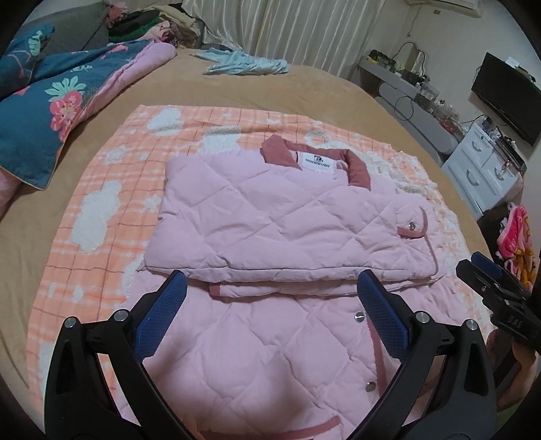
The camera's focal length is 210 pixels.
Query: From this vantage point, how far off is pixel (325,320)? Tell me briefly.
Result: Estimated at 8.4 in.
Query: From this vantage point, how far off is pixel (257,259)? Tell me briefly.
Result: Estimated at 7.9 in.
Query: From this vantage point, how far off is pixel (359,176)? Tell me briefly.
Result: Estimated at 15.6 in.
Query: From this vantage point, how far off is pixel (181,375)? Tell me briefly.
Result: Estimated at 5.4 in.
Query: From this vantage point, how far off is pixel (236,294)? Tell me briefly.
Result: Estimated at 7.9 in.
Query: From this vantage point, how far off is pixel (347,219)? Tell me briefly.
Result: Estimated at 10.3 in.
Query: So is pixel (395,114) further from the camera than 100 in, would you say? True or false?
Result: false
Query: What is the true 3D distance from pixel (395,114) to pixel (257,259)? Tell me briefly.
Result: The distance is about 82.0 in.
